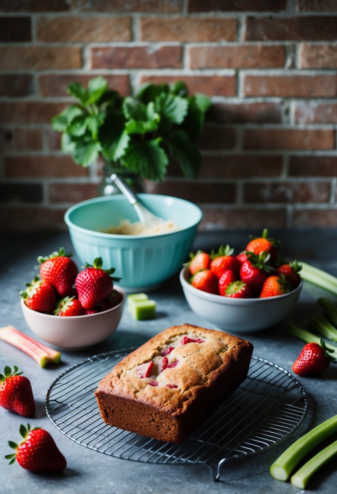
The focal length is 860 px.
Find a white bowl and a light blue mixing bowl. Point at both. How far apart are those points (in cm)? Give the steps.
White bowl: at (238, 308), depth ≈ 106.5 cm
Light blue mixing bowl: at (133, 249), depth ≈ 118.3 cm
Offset in the image plane ≈ 15.3 cm
Depth offset = 118.3 - 106.5 = 11.8 cm
Straight-line distance = √(offset in the image plane² + depth offset²) = √(15.3² + 11.8²) = 19.3 cm
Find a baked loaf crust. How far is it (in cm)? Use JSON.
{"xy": [173, 382], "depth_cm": 90.7}
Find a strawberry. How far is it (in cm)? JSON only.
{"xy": [37, 451], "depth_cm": 85.3}
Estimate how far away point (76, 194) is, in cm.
148.8
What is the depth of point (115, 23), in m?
1.38
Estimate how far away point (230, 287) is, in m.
1.08
